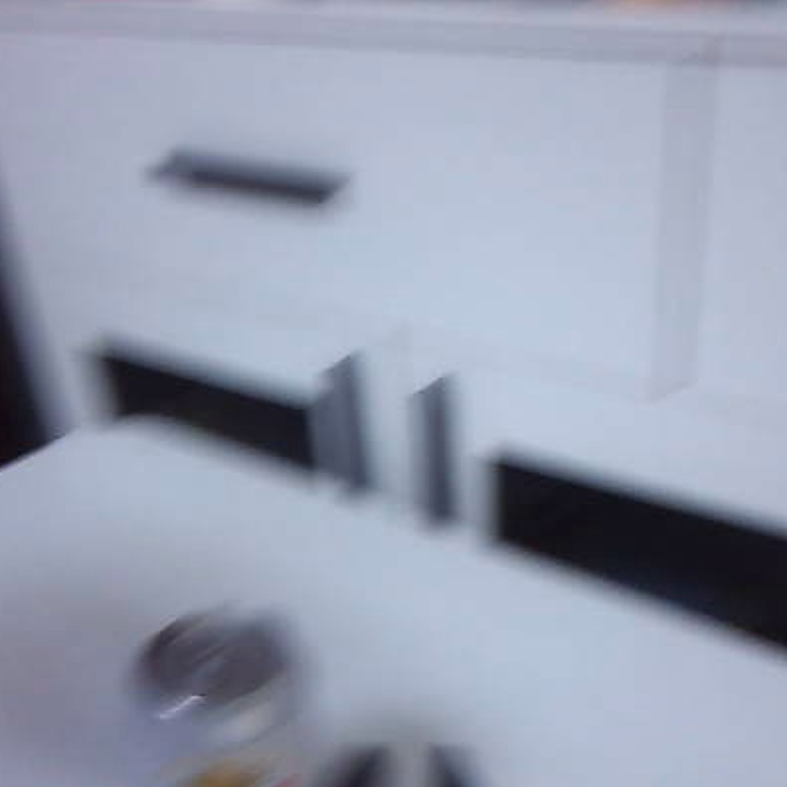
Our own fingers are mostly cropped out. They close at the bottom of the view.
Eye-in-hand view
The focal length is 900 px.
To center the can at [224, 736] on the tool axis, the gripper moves 8.5 centimeters to the left and 17.8 centimeters down.
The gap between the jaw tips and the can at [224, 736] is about 24.3 centimeters.
